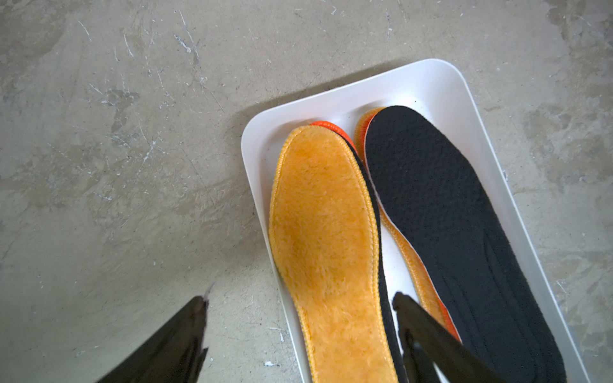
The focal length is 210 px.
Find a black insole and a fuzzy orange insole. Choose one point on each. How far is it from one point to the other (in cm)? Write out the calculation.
Black insole: pixel (435, 201), depth ≈ 17.3 cm
Fuzzy orange insole: pixel (322, 229), depth ≈ 16.1 cm
Difference in the image plane ≈ 9.4 cm
Depth difference = 17.3 − 16.1 = 1.2 cm
Distance = √(difference in the image plane² + depth difference²) = √(9.4² + 1.2²) = 9.5 cm
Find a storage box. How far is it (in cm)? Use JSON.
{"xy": [426, 85], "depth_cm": 20.0}
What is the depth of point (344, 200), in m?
0.163
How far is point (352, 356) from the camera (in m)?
0.152
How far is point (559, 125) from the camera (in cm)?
21.1
